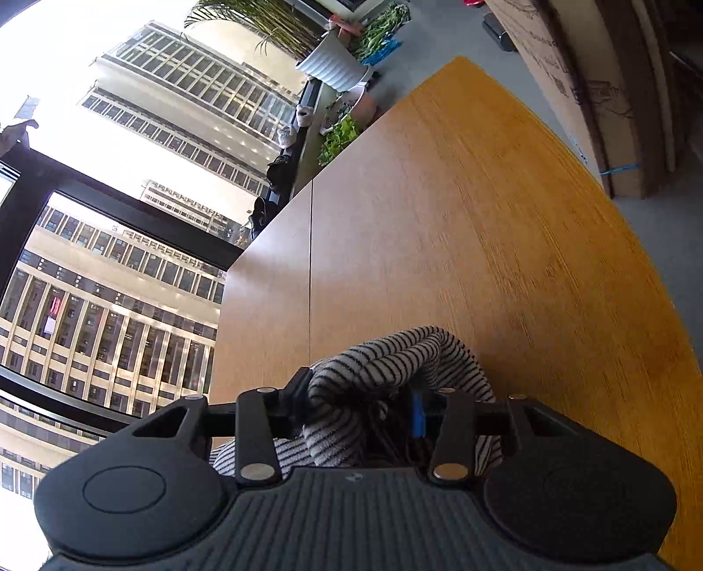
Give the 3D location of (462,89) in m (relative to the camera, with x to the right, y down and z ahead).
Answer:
(0.108, -0.210, 0.268)

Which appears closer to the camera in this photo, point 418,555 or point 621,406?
point 418,555

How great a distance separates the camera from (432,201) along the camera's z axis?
0.824 ft

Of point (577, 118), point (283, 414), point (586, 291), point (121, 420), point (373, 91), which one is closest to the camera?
point (283, 414)

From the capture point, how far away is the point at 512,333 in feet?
0.55

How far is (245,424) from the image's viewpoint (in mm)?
74

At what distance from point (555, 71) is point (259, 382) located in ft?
2.17

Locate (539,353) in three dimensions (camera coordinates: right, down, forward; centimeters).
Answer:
(9.6, 2.9, 15.0)

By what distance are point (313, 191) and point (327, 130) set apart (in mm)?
1329

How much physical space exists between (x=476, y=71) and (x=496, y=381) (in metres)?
0.30

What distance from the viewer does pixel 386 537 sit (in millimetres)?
40

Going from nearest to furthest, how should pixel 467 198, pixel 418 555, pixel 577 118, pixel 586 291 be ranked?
pixel 418 555 → pixel 586 291 → pixel 467 198 → pixel 577 118

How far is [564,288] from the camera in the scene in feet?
0.49

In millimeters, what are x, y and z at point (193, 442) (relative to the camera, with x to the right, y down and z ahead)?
(-38, 34, 65)

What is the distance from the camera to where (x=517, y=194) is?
0.19 m

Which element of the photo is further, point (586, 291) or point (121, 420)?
point (121, 420)

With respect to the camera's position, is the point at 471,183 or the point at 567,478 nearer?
the point at 567,478

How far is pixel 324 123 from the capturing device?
162.9 centimetres

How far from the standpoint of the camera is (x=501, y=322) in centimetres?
17.4

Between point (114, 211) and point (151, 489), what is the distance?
3.872 feet

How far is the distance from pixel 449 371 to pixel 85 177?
121.7cm

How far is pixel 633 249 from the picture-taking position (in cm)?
12.2

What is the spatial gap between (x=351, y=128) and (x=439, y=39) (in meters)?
0.83
